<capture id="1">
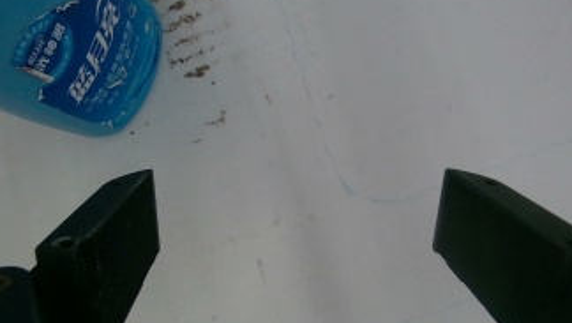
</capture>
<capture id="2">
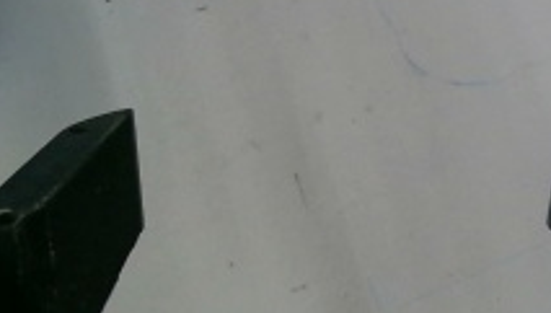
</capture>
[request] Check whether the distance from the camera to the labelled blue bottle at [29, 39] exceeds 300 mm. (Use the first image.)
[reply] No.
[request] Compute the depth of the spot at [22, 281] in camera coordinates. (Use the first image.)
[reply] 60 mm.
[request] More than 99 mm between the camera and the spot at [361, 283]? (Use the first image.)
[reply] Yes.
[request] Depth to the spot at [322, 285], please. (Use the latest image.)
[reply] 233 mm.
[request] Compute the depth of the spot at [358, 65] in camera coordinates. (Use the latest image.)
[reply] 243 mm.
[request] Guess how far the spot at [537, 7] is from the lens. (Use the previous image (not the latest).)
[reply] 254 mm.
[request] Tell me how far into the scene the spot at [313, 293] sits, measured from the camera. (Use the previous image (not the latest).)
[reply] 237 mm.
